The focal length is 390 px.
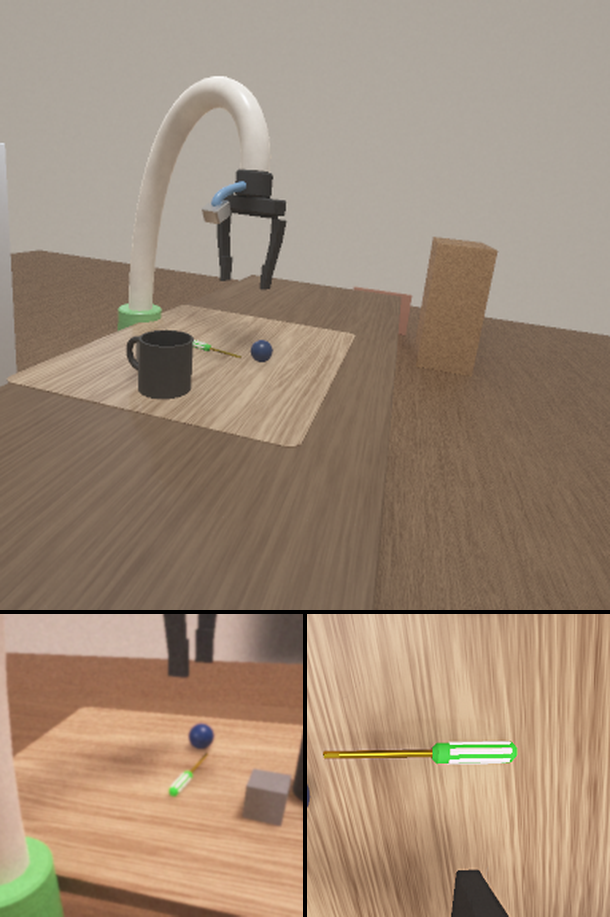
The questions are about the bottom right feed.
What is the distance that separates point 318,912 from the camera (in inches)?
10.57

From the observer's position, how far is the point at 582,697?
271mm

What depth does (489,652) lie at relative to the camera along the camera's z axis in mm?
249

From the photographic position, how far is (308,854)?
255 millimetres

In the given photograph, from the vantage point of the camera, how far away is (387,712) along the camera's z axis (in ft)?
0.799

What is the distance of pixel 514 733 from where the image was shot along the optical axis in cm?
26.7

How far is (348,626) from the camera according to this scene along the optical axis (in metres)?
0.227

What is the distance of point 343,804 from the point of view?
9.90 inches

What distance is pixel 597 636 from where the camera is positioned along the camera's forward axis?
262 mm
